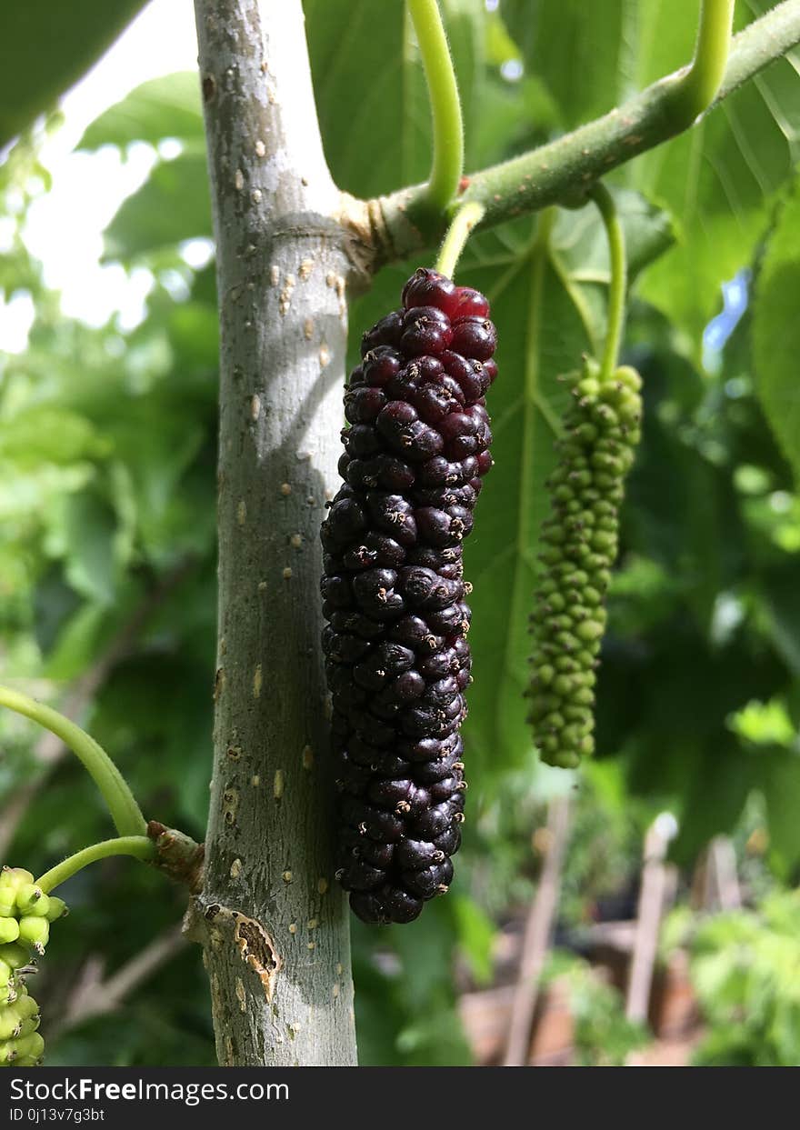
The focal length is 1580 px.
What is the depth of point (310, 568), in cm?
19.1
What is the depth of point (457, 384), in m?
0.18
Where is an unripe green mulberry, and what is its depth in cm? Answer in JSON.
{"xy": [580, 557], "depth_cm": 22.0}
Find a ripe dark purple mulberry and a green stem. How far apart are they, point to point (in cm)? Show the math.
Ripe dark purple mulberry: at (407, 594), depth ≈ 17.7 cm
Green stem: at (614, 280), depth ≈ 22.6 cm
Difference across the image ≈ 5.3 cm
Depth difference = 22.6 - 17.7 = 4.9 cm
Straight-line distance = √(difference across the image² + depth difference²) = √(5.3² + 4.9²) = 7.2 cm
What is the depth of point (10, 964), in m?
0.18
